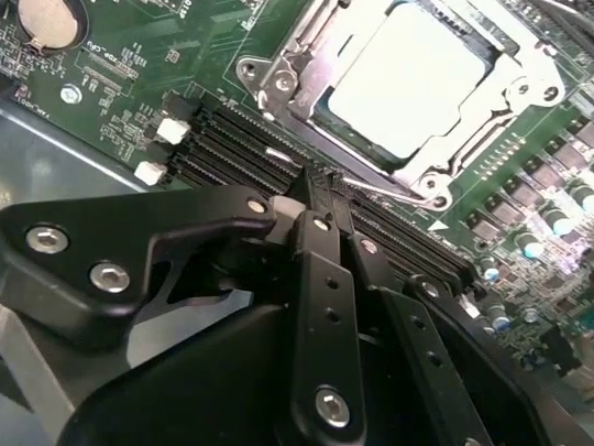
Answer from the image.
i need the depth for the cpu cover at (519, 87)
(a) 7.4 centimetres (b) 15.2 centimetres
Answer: b
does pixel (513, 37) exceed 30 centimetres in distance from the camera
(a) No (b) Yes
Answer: a
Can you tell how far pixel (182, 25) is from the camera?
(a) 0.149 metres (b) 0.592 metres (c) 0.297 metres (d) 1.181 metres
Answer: a
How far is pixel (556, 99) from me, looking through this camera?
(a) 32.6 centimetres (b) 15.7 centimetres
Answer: b
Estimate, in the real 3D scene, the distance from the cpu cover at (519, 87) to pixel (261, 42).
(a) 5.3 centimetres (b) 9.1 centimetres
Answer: b
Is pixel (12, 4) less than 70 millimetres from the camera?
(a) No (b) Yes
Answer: a
